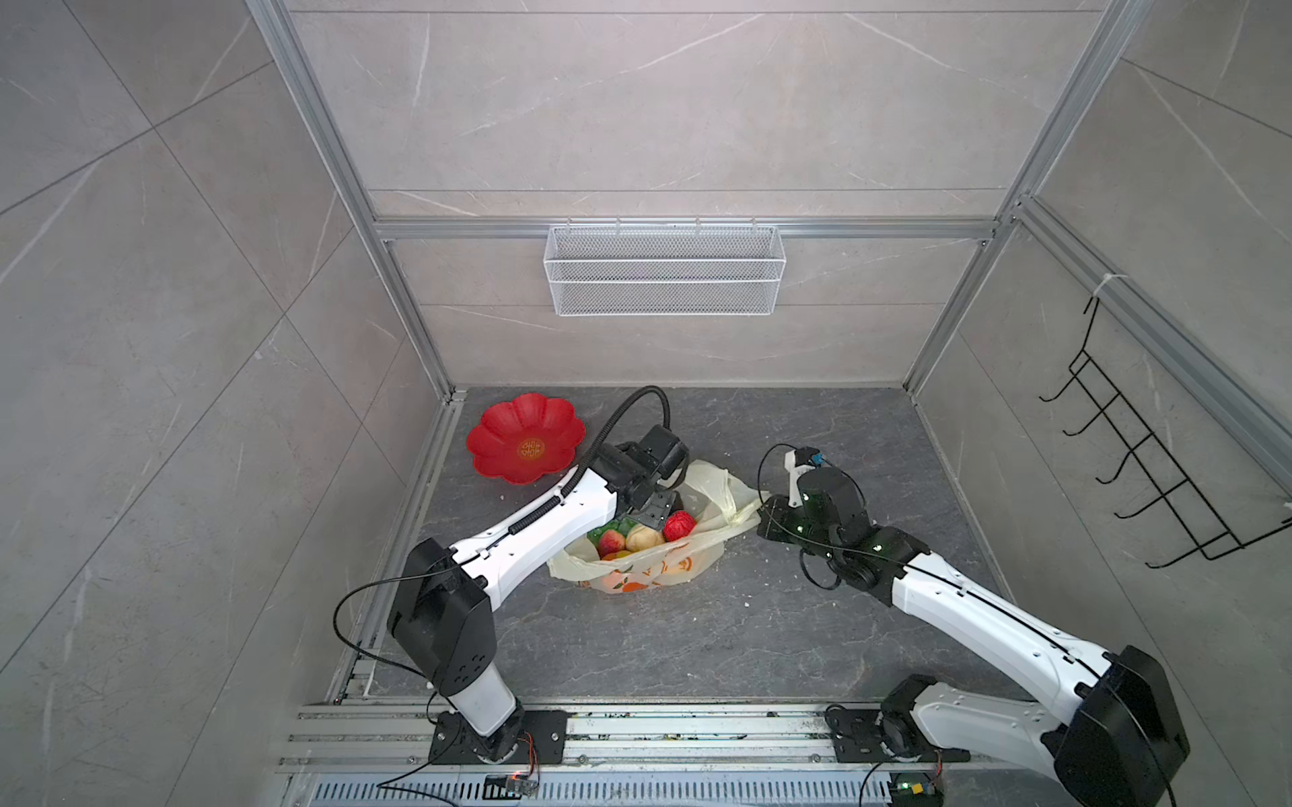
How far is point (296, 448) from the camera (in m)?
0.76
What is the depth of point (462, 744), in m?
0.74
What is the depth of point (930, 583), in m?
0.53
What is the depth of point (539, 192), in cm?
89.1
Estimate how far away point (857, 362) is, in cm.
121.2
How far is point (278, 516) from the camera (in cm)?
72.5
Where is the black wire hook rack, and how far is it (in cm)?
(1146, 458), 68.9 cm
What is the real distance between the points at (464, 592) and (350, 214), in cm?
79.7
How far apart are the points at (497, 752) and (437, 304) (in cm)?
86.9
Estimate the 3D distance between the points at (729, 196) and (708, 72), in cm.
20.6
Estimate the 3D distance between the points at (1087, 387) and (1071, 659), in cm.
53.9
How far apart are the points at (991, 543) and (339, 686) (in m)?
1.27
